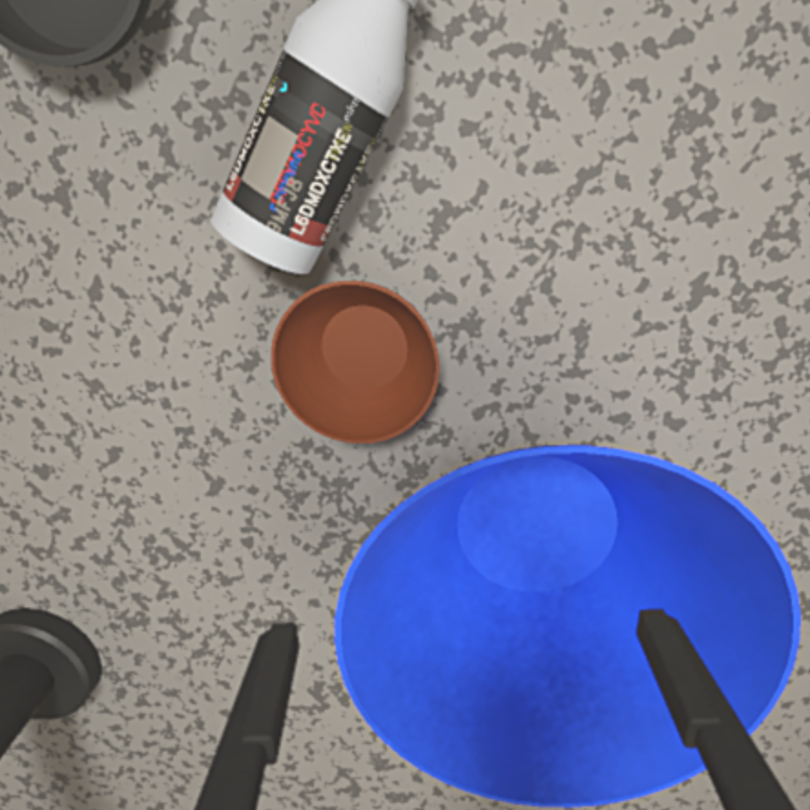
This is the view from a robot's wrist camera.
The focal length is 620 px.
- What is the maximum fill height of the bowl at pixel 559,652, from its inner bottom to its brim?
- 10.7 cm.
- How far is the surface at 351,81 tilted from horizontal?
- 22°.
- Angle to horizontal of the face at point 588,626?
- 62°.
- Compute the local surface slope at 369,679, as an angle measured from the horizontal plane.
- 67°.
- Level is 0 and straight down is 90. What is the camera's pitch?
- 68°.
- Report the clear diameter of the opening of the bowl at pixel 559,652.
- 20.6 cm.
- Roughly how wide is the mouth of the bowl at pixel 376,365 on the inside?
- 8.4 cm.
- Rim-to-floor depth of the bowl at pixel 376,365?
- 3.3 cm.
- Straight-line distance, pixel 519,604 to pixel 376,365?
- 18.1 cm.
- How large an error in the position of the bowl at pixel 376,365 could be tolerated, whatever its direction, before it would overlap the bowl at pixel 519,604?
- 3.6 cm.
